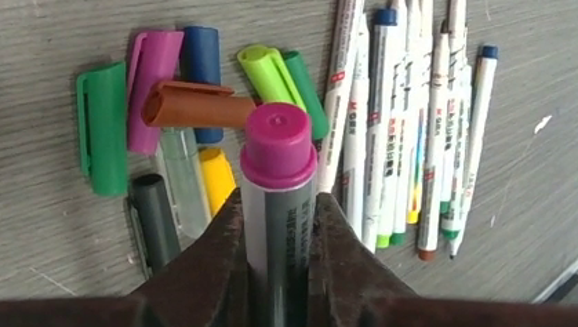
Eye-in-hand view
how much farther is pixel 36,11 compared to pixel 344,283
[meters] 0.082 meters
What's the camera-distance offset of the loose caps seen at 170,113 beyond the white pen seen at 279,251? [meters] 0.080 meters
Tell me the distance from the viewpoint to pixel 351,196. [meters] 0.284 meters
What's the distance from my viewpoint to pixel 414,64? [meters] 0.294 meters
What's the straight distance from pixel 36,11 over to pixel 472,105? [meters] 0.262 meters
